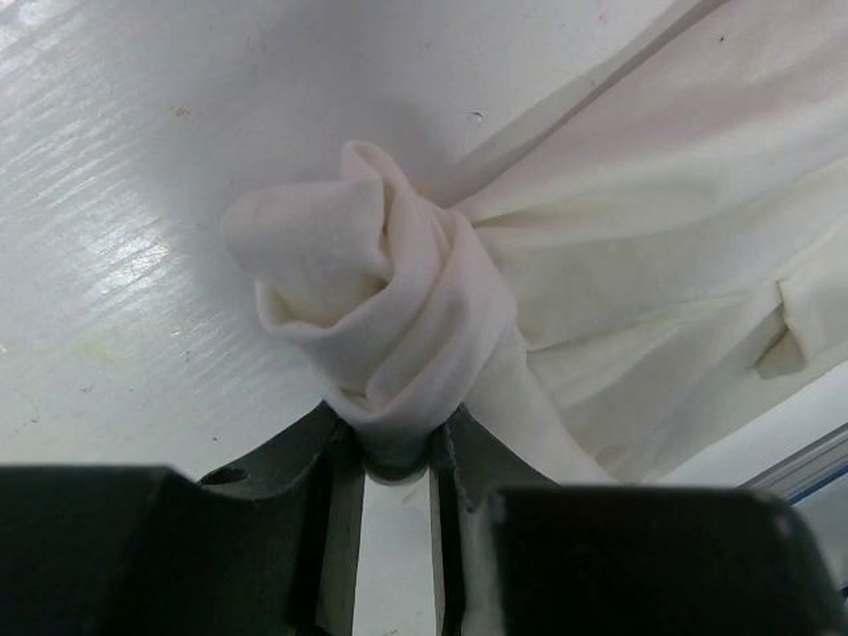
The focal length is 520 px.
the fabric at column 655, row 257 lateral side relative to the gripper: right
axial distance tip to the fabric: 3.6 centimeters
